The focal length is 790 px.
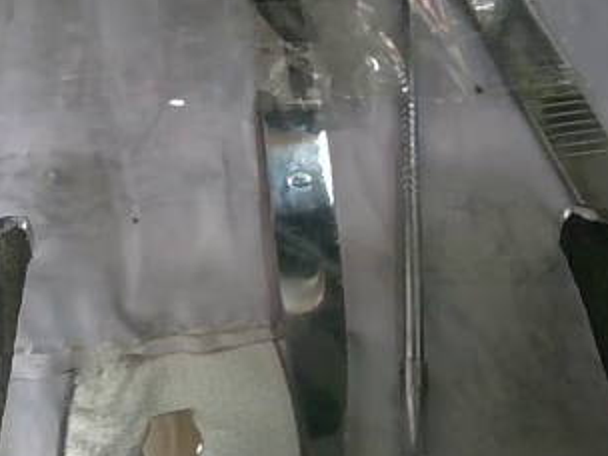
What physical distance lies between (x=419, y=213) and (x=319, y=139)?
0.79 inches

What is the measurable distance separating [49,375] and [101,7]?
0.072m

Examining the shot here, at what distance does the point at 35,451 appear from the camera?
0.096 m

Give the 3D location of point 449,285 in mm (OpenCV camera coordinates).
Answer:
(20, 8, 112)

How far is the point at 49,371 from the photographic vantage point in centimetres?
10.3

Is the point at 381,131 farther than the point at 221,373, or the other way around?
the point at 381,131

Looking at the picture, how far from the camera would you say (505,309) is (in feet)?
0.361

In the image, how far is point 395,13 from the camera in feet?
0.465

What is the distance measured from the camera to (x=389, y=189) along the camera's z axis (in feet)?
0.396

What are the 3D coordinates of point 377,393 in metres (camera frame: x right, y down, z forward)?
(0.009, 0.020, 0.102)

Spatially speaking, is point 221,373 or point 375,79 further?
point 375,79

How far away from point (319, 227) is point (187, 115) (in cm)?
3.0

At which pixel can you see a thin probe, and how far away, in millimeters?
(407, 219), 118 millimeters

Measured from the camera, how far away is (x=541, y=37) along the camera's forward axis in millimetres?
139

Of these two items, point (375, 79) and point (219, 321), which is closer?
point (219, 321)

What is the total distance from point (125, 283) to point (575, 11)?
0.308 ft

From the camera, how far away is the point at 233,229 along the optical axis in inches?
4.57

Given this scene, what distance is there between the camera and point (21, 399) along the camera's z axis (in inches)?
3.94
